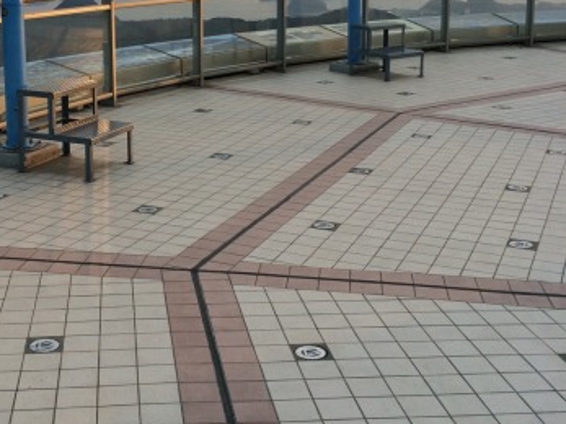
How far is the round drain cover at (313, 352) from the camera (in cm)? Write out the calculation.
Opposite edges: (294, 352), (328, 352)
Physical size ≈ 15.4 cm
Apparent size = 328 - 294 = 34 px
Focal length ≈ 860 px
Depth = focal length · physical size / apparent size = 860 · 15.4 / 34 = 389.5 cm
